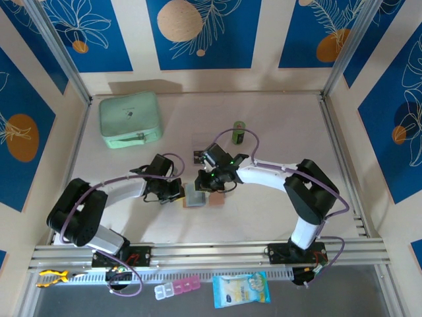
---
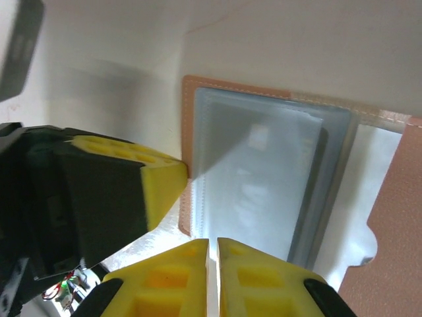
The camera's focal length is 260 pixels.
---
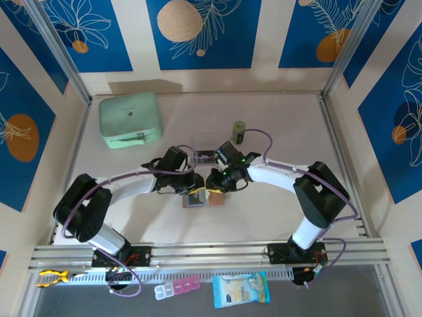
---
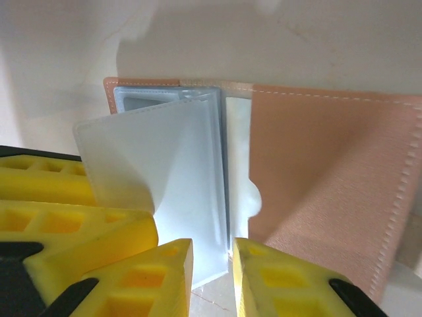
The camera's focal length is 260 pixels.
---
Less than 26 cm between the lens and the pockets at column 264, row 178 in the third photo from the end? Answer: yes
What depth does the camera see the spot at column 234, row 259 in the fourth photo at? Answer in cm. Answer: I'd estimate 8.9 cm.
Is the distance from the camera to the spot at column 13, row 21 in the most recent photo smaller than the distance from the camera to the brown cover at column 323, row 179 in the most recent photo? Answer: no
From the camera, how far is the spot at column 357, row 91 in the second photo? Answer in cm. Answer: That's 9.6 cm.
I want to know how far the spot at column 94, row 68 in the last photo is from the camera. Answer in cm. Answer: I'd say 16.9 cm.
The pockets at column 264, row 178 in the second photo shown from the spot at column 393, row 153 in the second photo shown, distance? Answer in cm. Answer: Roughly 4.9 cm in a straight line.
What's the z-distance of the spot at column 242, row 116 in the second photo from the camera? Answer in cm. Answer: I'd estimate 11.4 cm.
